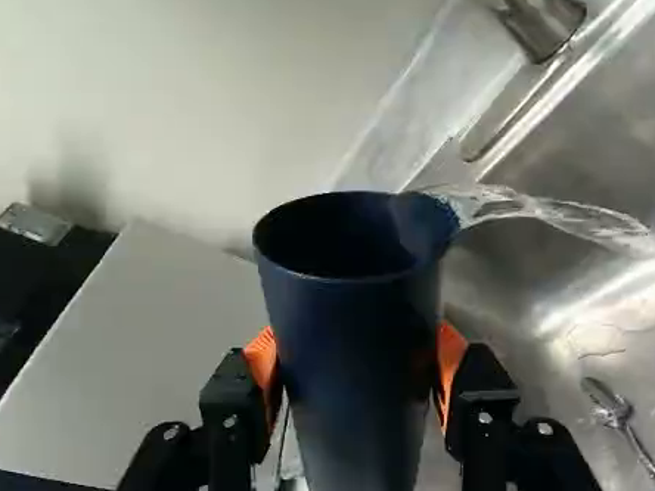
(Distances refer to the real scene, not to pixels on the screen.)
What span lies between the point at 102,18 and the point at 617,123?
22.19 inches

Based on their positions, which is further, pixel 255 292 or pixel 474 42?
pixel 255 292

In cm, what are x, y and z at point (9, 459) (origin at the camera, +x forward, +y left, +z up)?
(32.3, 29.0, -19.6)

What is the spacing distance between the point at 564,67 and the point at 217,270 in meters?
0.498

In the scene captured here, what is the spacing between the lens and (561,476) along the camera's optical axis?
3.69 inches

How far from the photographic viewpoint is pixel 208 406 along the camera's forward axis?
0.393 feet

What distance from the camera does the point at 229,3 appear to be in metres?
0.422

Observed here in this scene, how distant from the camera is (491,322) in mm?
419

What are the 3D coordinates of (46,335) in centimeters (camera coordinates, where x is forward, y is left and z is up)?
(40.8, 31.3, -10.1)

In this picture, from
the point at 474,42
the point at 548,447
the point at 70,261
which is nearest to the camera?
the point at 548,447

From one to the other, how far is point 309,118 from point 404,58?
0.145 meters

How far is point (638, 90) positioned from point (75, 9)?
592mm

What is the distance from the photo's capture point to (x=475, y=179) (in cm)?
36.3

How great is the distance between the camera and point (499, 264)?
1.344ft

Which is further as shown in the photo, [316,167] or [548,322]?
[316,167]

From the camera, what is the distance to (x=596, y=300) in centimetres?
37.6

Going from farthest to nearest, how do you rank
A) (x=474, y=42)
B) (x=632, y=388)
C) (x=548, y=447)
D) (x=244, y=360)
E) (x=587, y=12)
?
(x=474, y=42), (x=632, y=388), (x=587, y=12), (x=244, y=360), (x=548, y=447)

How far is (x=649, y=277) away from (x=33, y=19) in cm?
76.2

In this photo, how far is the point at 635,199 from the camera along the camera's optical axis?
32.9 cm

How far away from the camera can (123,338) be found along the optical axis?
43.9 centimetres

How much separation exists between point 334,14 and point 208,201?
0.342 m

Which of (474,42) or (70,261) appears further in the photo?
(70,261)

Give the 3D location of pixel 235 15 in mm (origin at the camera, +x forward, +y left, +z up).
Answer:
(429, 105, 263)
